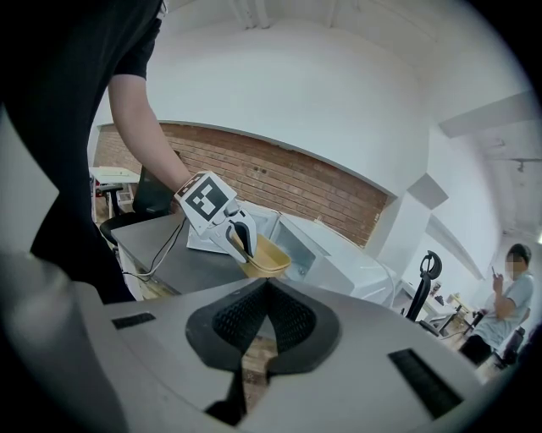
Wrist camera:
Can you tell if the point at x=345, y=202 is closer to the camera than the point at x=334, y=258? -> No.
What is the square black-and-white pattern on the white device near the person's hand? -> A fiducial marker
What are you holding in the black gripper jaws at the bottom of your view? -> Nothing, as far as I can see
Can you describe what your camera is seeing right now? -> A person in dark clothes is using a hand-held gripper with a square black-and-white marker on a yellow container at a grey table, in a white-walled room with a strip of brick and another person off to the right.
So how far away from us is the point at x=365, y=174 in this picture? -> Close to 766 millimetres.
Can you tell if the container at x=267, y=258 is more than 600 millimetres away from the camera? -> No.
